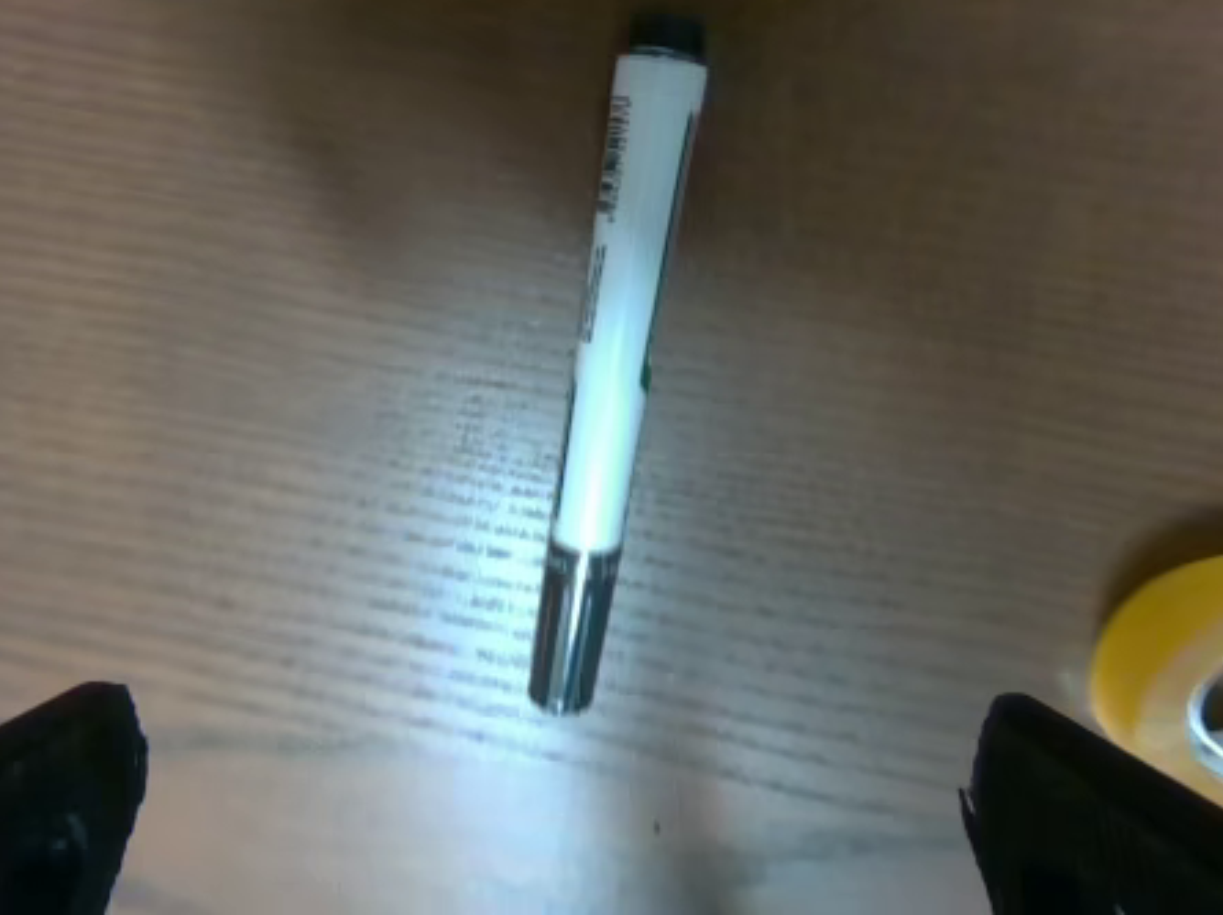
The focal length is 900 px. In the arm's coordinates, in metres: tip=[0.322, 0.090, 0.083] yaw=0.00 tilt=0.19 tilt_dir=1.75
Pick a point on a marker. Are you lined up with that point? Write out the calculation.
Marker: pixel (660, 72)
Spot straight below the gripper: (558, 476)
Error right in the image ≈ 0.017 m
Error up in the image ≈ 0.075 m
Image right, in the arm's axes = (cos(yaw), sin(yaw)) = (cos(0.00), sin(0.00)) = (1.000, 0.000)
Image up, in the arm's axes = (-sin(yaw), cos(yaw)) = (0.000, 1.000)
Move = error right · image right + error up · image up = 0.017 · (1.000, 0.000) + 0.075 · (0.000, 1.000) = (0.017, 0.075) m
Target = tip + move = (0.322, 0.090) + (0.017, 0.075) = (0.339, 0.165) m
Distance to move = √(0.017² + 0.075²) = 0.077 m
Lined up (within 0.02 m)? 0.077 ≥ 0.02, so no
